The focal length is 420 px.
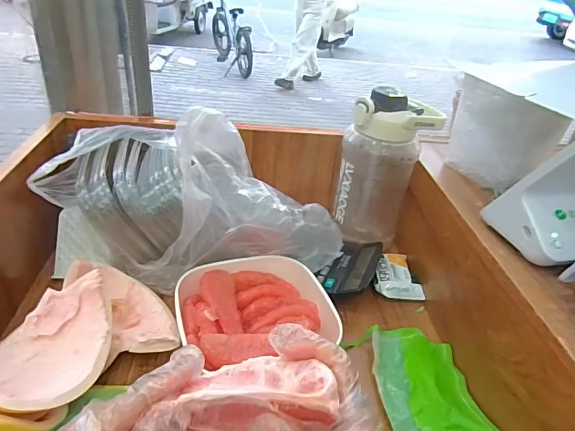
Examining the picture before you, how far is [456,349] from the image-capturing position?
491mm

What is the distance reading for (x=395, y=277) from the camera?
1.898 feet

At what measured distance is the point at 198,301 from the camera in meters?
0.470

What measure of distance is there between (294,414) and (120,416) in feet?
0.327

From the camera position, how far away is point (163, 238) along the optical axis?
1.647 feet

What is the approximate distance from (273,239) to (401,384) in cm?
20.8

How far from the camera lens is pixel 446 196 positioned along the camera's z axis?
52.1 centimetres

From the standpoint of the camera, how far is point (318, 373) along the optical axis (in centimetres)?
27.0

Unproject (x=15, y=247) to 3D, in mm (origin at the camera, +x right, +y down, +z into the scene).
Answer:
(-326, 38, 505)

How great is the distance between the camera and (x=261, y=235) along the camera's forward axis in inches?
18.86

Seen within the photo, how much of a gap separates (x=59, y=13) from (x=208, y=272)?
0.413 metres

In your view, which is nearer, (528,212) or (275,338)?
(275,338)

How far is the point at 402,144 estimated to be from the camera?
567mm

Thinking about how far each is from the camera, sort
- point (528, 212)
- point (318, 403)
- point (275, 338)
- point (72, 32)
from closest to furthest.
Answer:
point (318, 403), point (275, 338), point (528, 212), point (72, 32)

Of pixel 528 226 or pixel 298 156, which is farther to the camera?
pixel 298 156

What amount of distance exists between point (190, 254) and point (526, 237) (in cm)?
35.6

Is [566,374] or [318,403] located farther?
[566,374]

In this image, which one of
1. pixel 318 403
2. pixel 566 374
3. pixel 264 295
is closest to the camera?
pixel 318 403

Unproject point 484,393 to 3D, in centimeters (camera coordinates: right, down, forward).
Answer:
(20.2, 18.3, 44.0)

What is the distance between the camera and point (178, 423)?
253 millimetres

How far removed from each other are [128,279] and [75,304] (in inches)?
3.47

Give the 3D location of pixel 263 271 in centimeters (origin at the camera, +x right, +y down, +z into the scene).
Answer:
(-3.1, 7.0, 53.5)

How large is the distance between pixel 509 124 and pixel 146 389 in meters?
0.505
